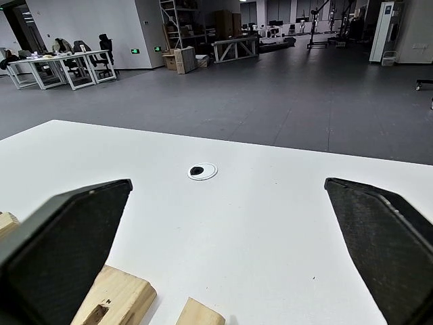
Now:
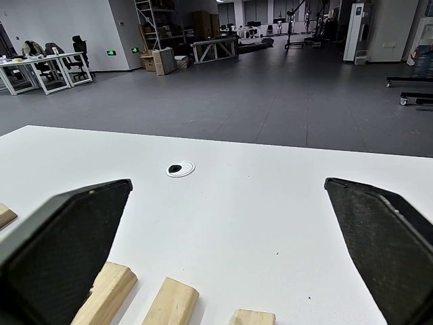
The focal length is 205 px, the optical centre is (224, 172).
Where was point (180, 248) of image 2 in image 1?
[202, 261]
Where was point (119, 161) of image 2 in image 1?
[140, 160]
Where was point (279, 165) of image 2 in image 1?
[310, 173]
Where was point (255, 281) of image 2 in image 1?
[289, 310]
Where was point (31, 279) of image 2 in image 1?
on the gripper
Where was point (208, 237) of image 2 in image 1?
[233, 252]
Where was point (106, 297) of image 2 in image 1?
[123, 316]
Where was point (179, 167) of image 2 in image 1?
[201, 169]
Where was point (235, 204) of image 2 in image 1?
[262, 215]
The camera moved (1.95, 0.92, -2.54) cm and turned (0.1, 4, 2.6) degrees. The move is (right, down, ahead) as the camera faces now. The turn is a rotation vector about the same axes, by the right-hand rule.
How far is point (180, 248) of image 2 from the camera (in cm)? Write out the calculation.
In image 1: (202, 261)
Lens distortion: small
Corrected for the turn = (202, 261) rotated by (-0.1, -4, -2.6) degrees = (192, 264)
Disparity in y = 264 − 248 = 16 px
Pixels from centre = 264 − 172 = 92 px
Depth = (focal length × move down − pixels from centre × move ahead) ÷ disparity = (205 × 0.92 − 92 × (-2.54)) ÷ 16 = (188.6 − (-233.68)) ÷ 16 = 422.28 ÷ 16 = 26.4 cm
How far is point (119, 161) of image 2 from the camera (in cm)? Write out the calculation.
In image 1: (140, 160)
Lens distortion: small
Corrected for the turn = (140, 160) rotated by (-0.1, -4, -2.6) degrees = (122, 164)
Disparity in x = 122 − 119 = 3 px, too small to triangulate
Depth ≈ 46.4 cm
